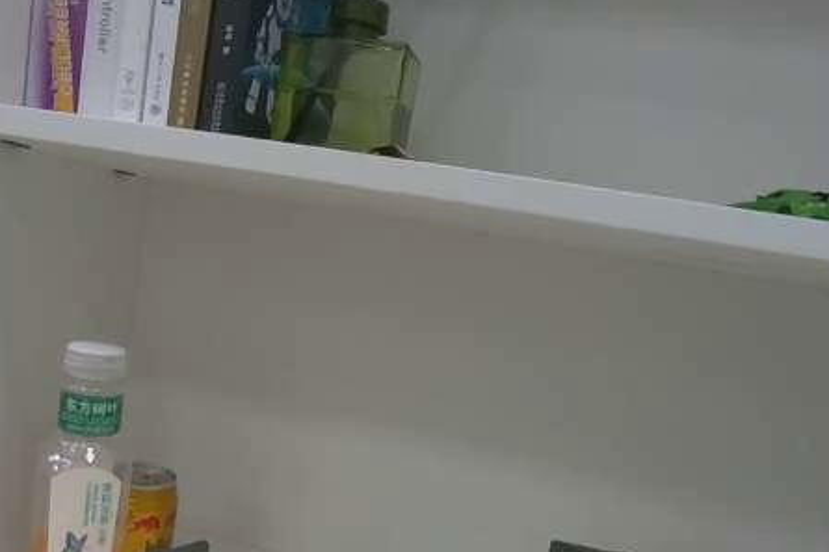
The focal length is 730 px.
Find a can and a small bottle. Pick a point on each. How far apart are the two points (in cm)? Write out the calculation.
Can: pixel (147, 534), depth ≈ 57.0 cm
Small bottle: pixel (346, 80), depth ≈ 50.4 cm
Offset in the image plane ≈ 36.3 cm
Depth offset = 57.0 - 50.4 = 6.6 cm
Straight-line distance = √(offset in the image plane² + depth offset²) = √(36.3² + 6.6²) = 36.9 cm
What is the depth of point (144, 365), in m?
0.71
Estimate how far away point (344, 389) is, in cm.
66.4
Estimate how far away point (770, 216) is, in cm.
34.8
